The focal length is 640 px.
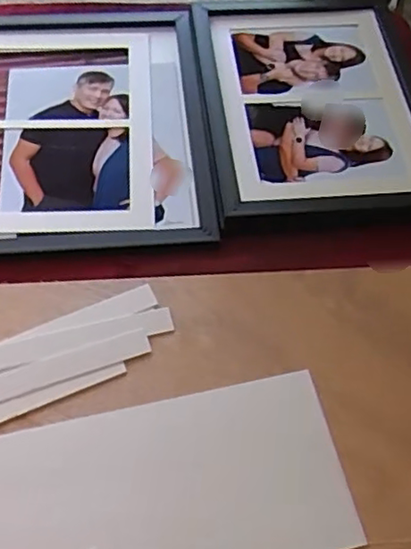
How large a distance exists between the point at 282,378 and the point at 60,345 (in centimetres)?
20.8

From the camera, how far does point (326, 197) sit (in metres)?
0.68

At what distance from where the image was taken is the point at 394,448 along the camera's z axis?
57.2 centimetres

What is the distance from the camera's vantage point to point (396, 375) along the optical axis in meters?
0.60

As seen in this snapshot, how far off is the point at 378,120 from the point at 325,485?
1.372 feet

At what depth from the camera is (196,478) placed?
21.87 inches

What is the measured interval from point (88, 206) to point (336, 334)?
0.29 meters

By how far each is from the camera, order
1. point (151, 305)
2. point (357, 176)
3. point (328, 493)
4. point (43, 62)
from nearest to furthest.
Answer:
1. point (328, 493)
2. point (151, 305)
3. point (357, 176)
4. point (43, 62)

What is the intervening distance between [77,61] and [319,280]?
421 mm

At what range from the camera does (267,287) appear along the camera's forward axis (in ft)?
2.11

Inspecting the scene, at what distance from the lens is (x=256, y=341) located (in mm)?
617

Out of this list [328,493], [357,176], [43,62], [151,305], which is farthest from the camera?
[43,62]

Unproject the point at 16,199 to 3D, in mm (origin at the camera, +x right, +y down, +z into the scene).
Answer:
(-201, -80, 679)

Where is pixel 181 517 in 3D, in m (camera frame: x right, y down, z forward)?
(-0.020, 0.201, 0.541)

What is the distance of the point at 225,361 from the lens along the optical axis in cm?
60.8

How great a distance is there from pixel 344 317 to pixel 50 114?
16.52 inches

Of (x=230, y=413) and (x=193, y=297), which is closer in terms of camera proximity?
(x=230, y=413)

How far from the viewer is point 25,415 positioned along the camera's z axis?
0.57m

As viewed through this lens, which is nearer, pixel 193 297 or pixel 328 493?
pixel 328 493

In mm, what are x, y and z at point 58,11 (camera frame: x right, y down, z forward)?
(-194, -348, 835)

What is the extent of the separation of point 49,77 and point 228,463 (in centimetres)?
51.8

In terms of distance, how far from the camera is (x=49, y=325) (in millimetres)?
610

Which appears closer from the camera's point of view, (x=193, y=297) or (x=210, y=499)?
(x=210, y=499)
